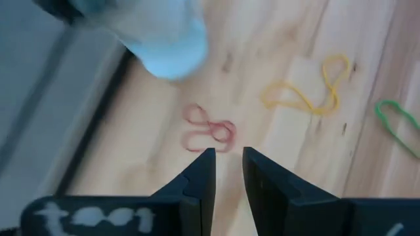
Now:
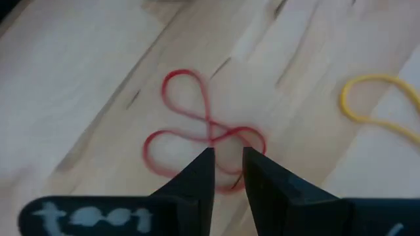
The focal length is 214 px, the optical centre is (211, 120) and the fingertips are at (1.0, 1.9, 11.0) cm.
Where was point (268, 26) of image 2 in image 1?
[224, 77]
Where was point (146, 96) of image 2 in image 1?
[177, 120]
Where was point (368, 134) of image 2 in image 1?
[279, 111]
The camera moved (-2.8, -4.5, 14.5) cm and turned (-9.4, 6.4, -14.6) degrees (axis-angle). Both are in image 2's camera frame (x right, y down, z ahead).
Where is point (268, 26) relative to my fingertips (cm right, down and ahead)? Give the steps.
In image 1: (224, 77)
Lens distortion: small
Without the rotation = (224, 77) rotated by (9.4, -6.4, 14.6) degrees = (216, 41)
Disparity in x = 216 - 268 = -52 px
Pixels from centre = 216 - 211 = 5 px
Depth = (focal length × move right - pixels from centre × move ahead) / disparity = (214 × (-2.8) - 5 × 14.5) / (-52) = (-599.2 - 72.5) / (-52) = -671.7 / (-52) = 12.9 cm
Right of the camera = (x - centre x) × depth / focal length = (268 - 211) × 12.9 / 214 = 3.4 cm
Down from the camera = (y - centre y) × depth / focal length = (26 - 120) × 12.9 / 214 = -5.7 cm
From the fingertips = (right, down, depth) - fingertips = (3.4, -5.7, 12.9) - (1.0, 1.9, 11.0) = (2.4, -7.6, 1.9) cm
Between the fingers? no
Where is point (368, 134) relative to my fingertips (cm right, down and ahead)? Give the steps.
In image 1: (279, 111)
Lens distortion: small
Without the rotation = (279, 111) rotated by (9.4, -6.4, 14.6) degrees = (259, 91)
Disparity in x = 259 - 368 = -109 px
Pixels from centre = 259 - 211 = 48 px
Depth = (focal length × move right - pixels from centre × move ahead) / disparity = (214 × (-2.8) - 48 × 14.5) / (-109) = (-599.2 - 696) / (-109) = -1295.2 / (-109) = 11.9 cm
Right of the camera ≈ 8.9 cm
Down from the camera ≈ 0.8 cm
From the fingertips = (right, down, depth) - fingertips = (8.9, 0.8, 11.9) - (1.0, 1.9, 11.0) = (7.9, -1.1, 0.9) cm
Between the fingers? no
